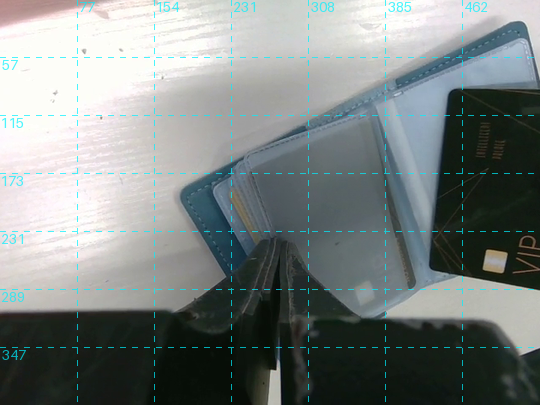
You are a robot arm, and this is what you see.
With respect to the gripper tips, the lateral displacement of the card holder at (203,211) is 1.2 in to the left.
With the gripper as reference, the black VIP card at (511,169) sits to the right.
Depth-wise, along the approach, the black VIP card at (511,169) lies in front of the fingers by 0.9 in.
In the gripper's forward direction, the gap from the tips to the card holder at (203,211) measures 0.4 in.
